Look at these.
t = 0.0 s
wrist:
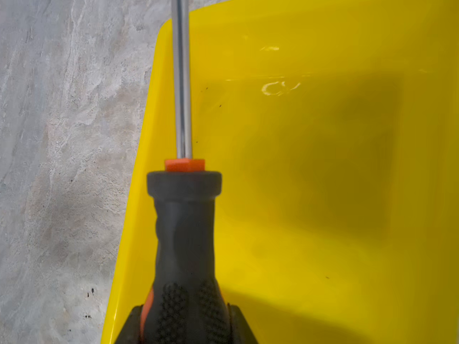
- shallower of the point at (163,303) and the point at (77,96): the point at (163,303)
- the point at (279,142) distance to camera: 21.9 cm
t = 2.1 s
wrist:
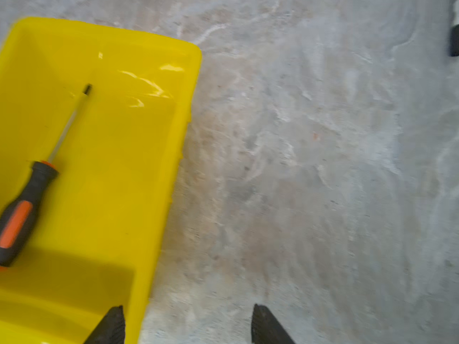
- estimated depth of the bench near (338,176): 27.6 cm
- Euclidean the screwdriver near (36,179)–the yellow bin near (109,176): 6.8 cm
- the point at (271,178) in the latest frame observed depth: 26.6 cm
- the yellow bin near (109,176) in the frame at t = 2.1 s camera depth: 24.2 cm
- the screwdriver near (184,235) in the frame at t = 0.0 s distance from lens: 7.2 cm
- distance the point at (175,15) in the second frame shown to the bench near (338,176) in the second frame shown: 28.6 cm
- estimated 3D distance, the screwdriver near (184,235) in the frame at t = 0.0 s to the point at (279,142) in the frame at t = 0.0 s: 16.3 cm
